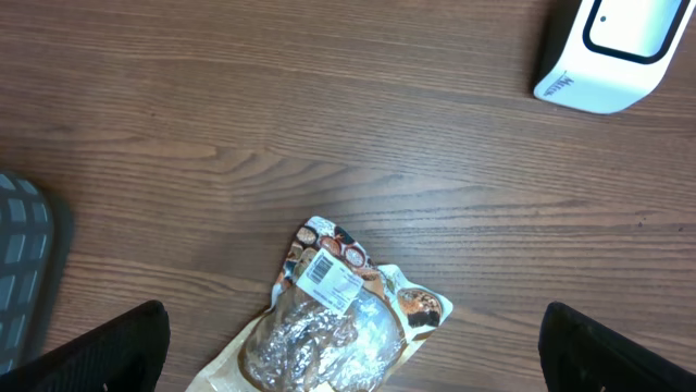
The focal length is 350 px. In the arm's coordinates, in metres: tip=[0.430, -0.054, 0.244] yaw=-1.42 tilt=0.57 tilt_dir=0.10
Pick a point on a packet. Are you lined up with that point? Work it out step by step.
Packet: at (349, 320)
Spot straight below the gripper: (340, 262)
Error right in the picture ≈ 0.009 m
Error up in the picture ≈ -0.050 m
Picture right, in the arm's axes = (cos(yaw), sin(yaw)) = (cos(-1.42), sin(-1.42)) = (0.150, -0.989)
Picture up, in the arm's axes = (-sin(yaw), cos(yaw)) = (0.989, 0.150)
Move = error right · picture right + error up · picture up = 0.009 · (0.150, -0.989) + (-0.050) · (0.989, 0.150) = (-0.048, -0.016) m
Goal = tip + move = (0.430, -0.054) + (-0.048, -0.016) = (0.382, -0.070) m
Distance to move = √((-0.048)² + (-0.016)²) = 0.051 m
Lined up (within 0.02 m)? 0.051 ≥ 0.02, so no
